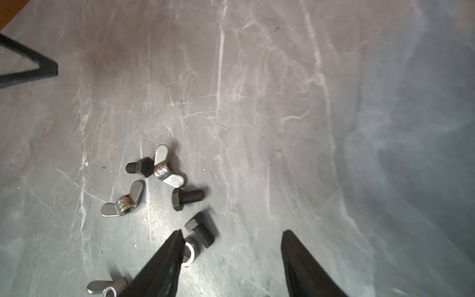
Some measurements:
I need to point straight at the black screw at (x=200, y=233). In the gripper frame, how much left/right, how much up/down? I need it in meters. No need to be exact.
left: 0.03 / down: 0.07
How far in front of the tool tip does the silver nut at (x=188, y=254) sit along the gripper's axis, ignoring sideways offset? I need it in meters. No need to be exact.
0.05
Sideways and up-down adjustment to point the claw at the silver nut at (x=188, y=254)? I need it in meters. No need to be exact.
left: 0.05 / down: 0.09
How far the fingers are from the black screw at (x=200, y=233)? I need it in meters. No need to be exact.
0.10
